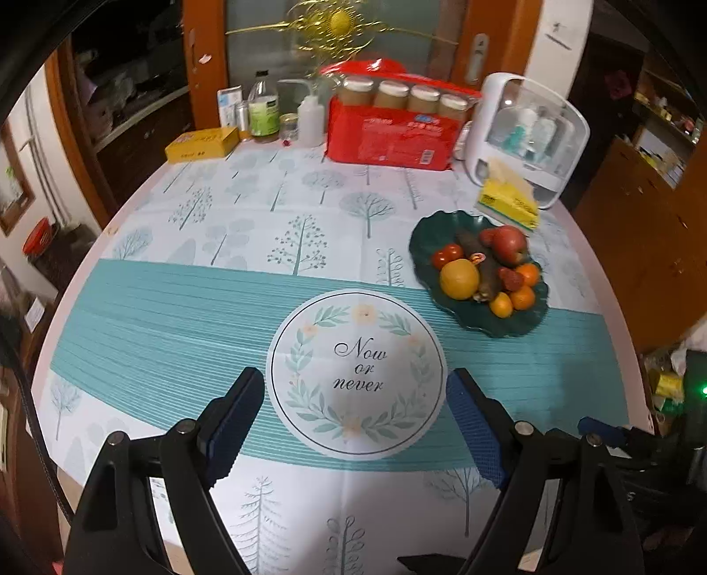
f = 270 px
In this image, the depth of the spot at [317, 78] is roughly 539 millimetres.
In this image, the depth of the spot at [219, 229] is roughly 398 millimetres.
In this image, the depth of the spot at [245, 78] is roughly 516 millimetres.
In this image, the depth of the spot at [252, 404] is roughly 100 millimetres.
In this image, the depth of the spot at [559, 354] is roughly 324 millimetres.
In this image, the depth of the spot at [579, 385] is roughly 295 millimetres.
